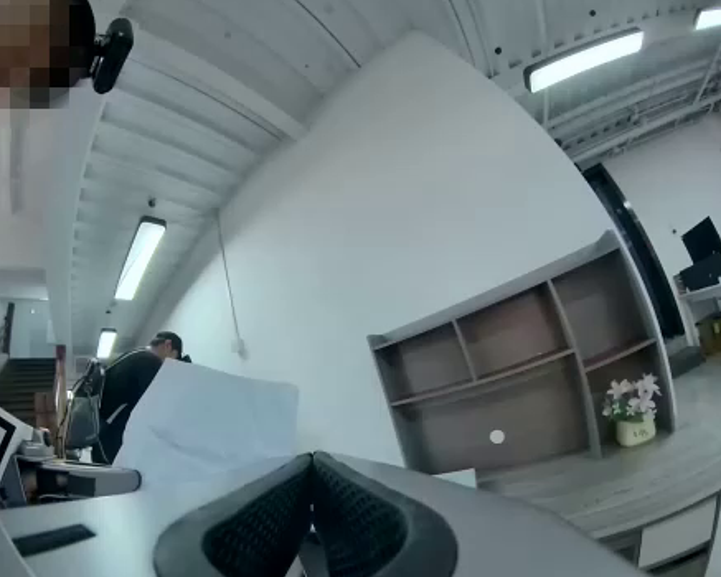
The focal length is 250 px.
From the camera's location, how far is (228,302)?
1.699 meters

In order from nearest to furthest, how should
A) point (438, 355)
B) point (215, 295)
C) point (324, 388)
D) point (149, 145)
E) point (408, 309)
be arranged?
point (438, 355)
point (408, 309)
point (324, 388)
point (149, 145)
point (215, 295)

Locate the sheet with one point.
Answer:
[205,419]

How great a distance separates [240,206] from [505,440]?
2.163 meters

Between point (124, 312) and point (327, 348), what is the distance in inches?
131.80

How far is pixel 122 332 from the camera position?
2.878 metres

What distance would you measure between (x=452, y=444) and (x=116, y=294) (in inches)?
114.72

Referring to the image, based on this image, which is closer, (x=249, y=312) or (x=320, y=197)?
(x=320, y=197)

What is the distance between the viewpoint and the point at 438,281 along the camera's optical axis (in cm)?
97.8

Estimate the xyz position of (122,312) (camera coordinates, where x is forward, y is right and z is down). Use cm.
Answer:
(250.9, -323.3, 18.7)

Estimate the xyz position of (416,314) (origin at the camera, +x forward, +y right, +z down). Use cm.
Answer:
(99.4, 22.3, 9.7)

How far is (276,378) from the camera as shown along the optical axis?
4.345ft

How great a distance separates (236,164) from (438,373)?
1961 mm

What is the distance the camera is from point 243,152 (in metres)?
1.676

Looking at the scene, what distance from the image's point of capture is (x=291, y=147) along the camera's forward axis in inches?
63.06

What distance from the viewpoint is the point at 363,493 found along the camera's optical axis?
6.7 cm

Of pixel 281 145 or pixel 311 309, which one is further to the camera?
pixel 281 145

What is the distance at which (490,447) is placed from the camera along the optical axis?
748 millimetres
